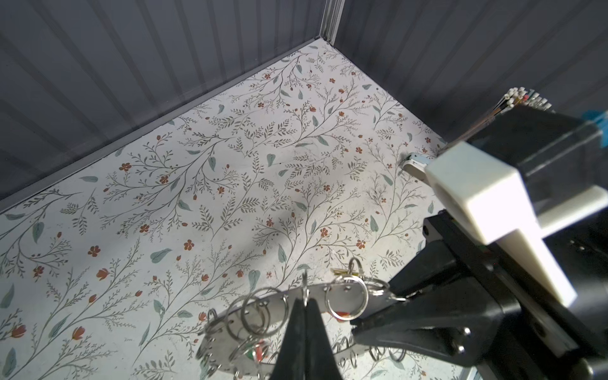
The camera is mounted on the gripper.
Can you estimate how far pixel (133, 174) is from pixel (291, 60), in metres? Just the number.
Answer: 0.461
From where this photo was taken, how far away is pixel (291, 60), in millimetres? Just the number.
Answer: 591
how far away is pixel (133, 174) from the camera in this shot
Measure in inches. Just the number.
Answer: 15.9
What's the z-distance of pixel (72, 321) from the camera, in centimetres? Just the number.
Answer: 30.9
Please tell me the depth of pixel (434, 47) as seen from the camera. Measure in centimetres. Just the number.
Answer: 50.8
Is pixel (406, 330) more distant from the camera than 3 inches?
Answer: Yes.
